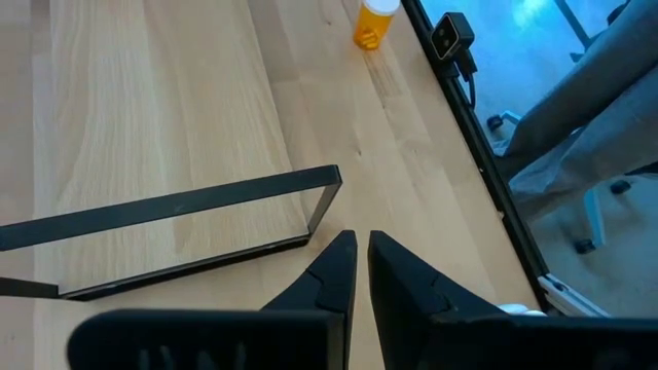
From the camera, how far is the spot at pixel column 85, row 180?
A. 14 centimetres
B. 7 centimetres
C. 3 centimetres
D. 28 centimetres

D

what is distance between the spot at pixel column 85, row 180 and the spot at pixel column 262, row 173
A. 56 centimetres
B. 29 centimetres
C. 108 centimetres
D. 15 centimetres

D

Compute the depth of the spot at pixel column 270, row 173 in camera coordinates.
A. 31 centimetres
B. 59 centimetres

A

